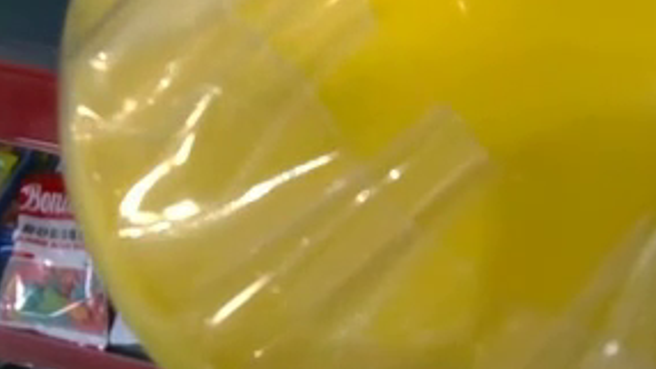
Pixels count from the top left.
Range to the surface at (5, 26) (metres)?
roughly 0.386m

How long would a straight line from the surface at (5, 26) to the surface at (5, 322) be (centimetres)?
roughly 48.2cm

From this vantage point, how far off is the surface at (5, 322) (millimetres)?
roughly 788mm

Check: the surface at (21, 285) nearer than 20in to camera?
no

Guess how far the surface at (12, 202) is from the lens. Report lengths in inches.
roughly 33.5in

